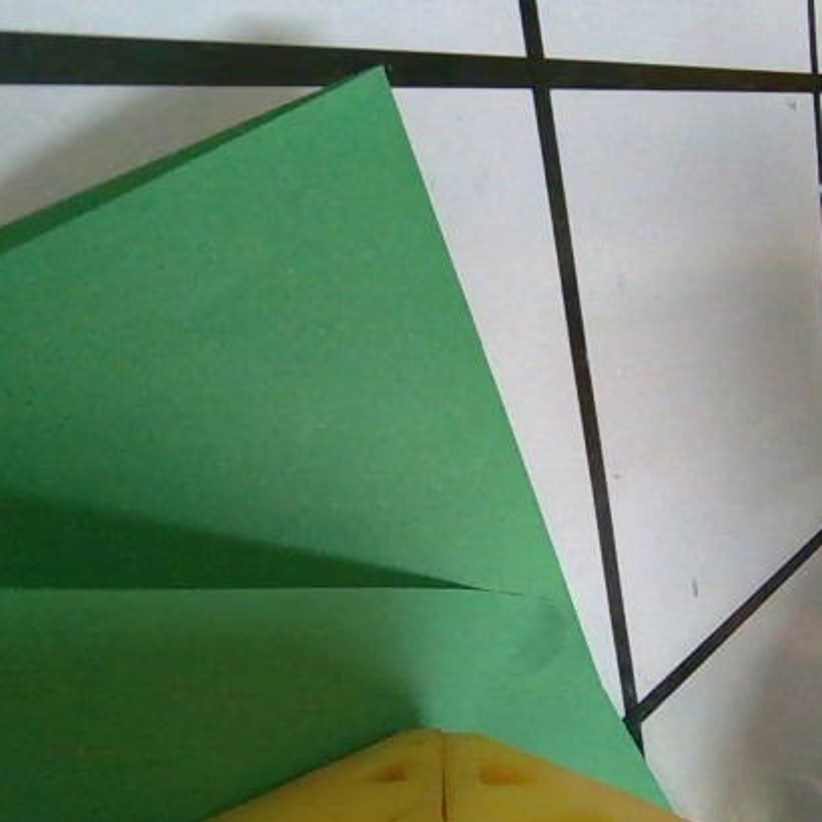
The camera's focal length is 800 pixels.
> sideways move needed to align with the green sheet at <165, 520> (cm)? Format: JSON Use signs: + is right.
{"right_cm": -2.5}
